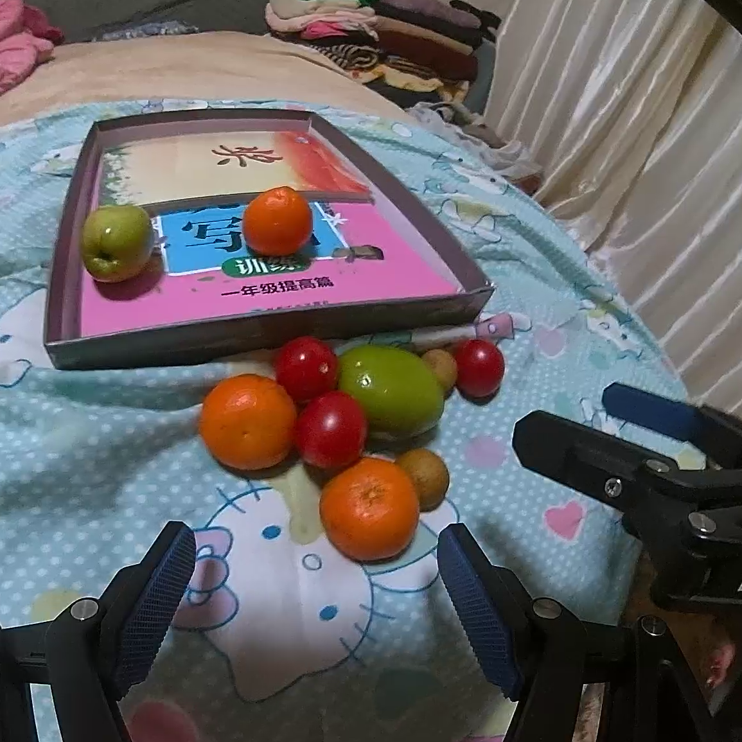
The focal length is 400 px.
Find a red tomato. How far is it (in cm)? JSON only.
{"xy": [330, 428], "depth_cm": 14.6}
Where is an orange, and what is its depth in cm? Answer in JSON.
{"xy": [277, 219], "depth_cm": 19.2}
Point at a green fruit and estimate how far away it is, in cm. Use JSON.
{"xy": [117, 241], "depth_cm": 15.7}
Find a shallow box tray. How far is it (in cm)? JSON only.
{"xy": [265, 344], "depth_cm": 16.6}
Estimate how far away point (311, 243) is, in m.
0.23
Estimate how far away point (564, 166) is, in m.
1.00
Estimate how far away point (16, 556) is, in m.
0.10
